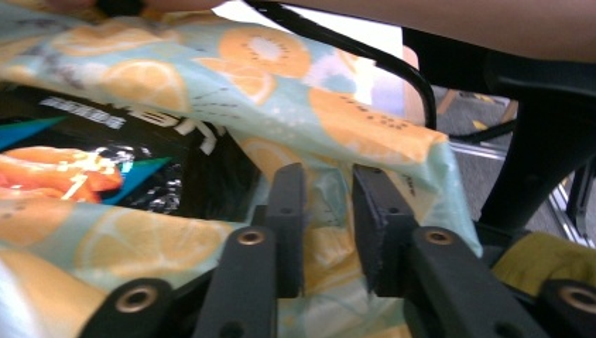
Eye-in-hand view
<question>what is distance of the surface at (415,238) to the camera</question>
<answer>Close to 7.0 centimetres.</answer>
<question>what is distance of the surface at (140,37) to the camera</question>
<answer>Close to 14.2 centimetres.</answer>
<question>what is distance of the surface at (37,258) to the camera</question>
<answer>Close to 7.5 centimetres.</answer>
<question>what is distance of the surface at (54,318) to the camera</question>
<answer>Close to 6.3 centimetres.</answer>
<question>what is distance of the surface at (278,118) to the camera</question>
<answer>Close to 9.8 centimetres.</answer>
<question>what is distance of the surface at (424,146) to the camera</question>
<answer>Close to 9.8 centimetres.</answer>
